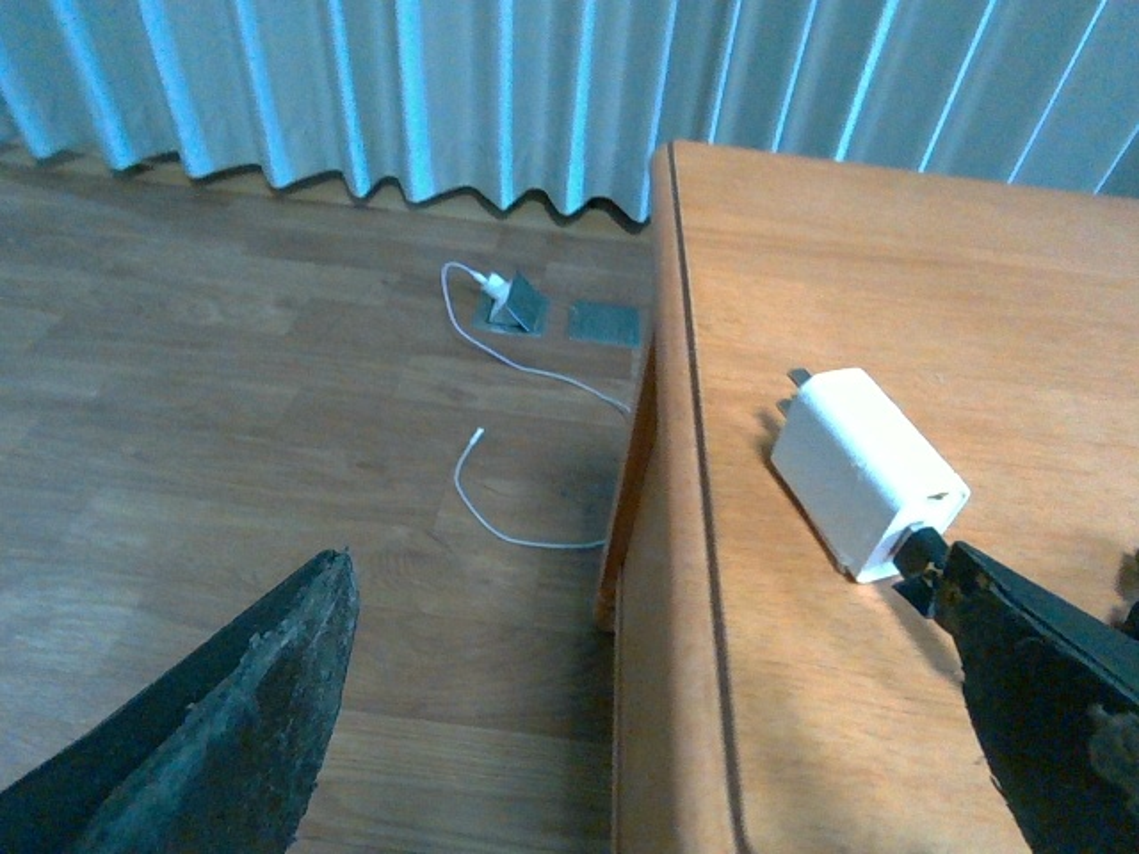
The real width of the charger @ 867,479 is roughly 1.9 in.
